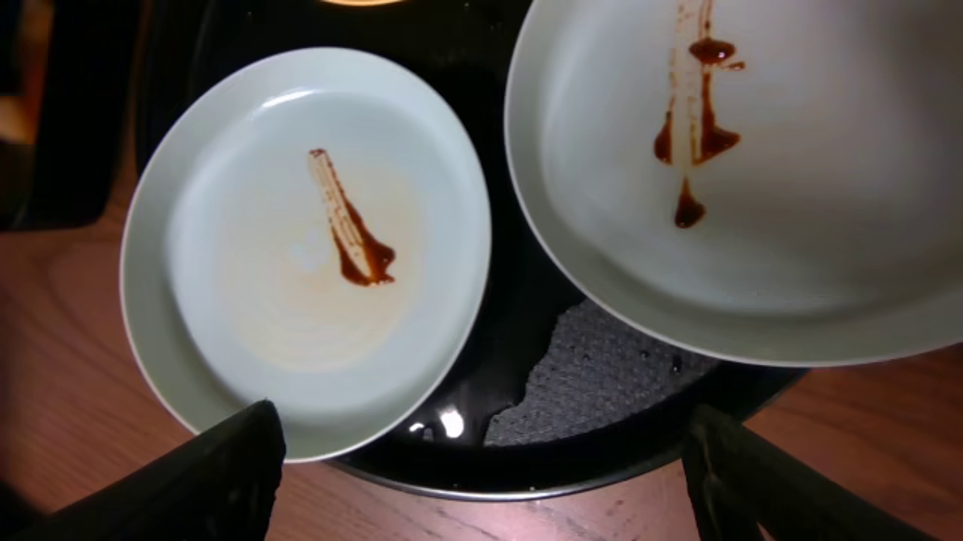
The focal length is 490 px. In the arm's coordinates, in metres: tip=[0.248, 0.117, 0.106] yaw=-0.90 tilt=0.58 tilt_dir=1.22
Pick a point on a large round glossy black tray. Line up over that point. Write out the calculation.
Large round glossy black tray: at (443, 36)
Where the gripper would land: (568, 368)
Offset right in the picture ≈ -0.056 m
Offset up in the picture ≈ 0.152 m
Picture right, in the arm's axes = (cos(yaw), sin(yaw)) = (cos(-0.90), sin(-0.90)) = (0.622, -0.783)
Picture up, in the arm's axes = (-sin(yaw), cos(yaw)) = (0.783, 0.622)
Move = offset right × picture right + offset up × picture up = -0.056 × (0.622, -0.783) + 0.152 × (0.783, 0.622) = (0.084, 0.138) m
New position = tip + move = (0.248, 0.117) + (0.084, 0.138) = (0.332, 0.255) m
Distance to move = √(0.084² + 0.138²) = 0.162 m
Lined up before the move (within 0.02 m)? 0.162 ≥ 0.02, so no
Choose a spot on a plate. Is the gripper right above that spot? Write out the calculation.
Plate: at (309, 232)
Where the gripper would land: (568, 368)
Offset right in the picture ≈ -0.119 m
Offset up in the picture ≈ 0.060 m
Picture right, in the arm's axes = (cos(yaw), sin(yaw)) = (cos(-0.90), sin(-0.90)) = (0.622, -0.783)
Picture up, in the arm's axes = (-sin(yaw), cos(yaw)) = (0.783, 0.622)
Move = offset right × picture right + offset up × picture up = -0.119 × (0.622, -0.783) + 0.060 × (0.783, 0.622) = (-0.027, 0.130) m
New position = tip + move = (0.248, 0.117) + (-0.027, 0.130) = (0.221, 0.247) m
Distance to move = √((-0.027)² + 0.130²) = 0.133 m
Lined up (within 0.02 m)? 0.133 ≥ 0.02, so no
